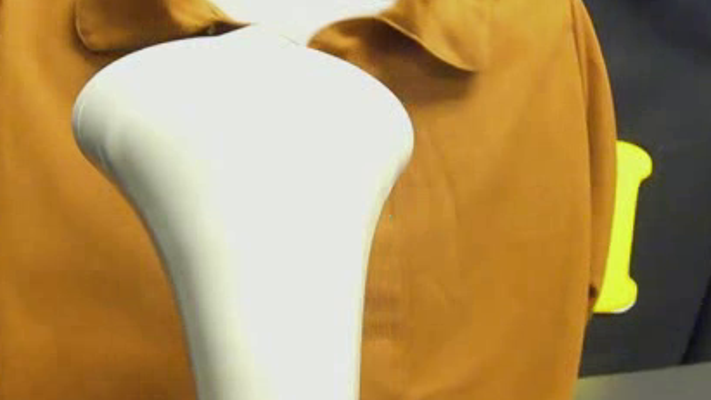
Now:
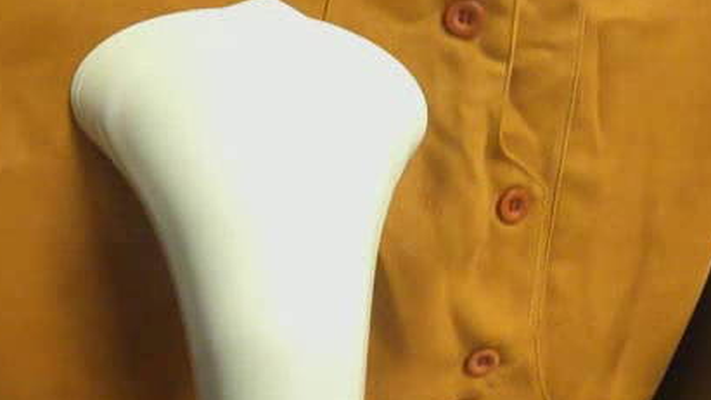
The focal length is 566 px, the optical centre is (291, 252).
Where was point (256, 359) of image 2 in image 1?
moved
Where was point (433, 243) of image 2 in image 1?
out of view
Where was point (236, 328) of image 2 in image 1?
moved
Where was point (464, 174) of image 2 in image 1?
out of view
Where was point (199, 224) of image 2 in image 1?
moved
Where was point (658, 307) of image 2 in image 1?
out of view
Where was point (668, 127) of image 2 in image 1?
out of view
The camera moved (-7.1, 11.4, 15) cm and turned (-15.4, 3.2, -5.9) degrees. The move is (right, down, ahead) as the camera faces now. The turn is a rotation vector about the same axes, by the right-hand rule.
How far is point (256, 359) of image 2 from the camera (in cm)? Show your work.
Match in image 1: it moved, so can't triangulate
Depth ≈ 11.0 cm
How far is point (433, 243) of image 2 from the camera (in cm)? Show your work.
Match in image 1: out of view, so can't triangulate
Depth ≈ 20.1 cm
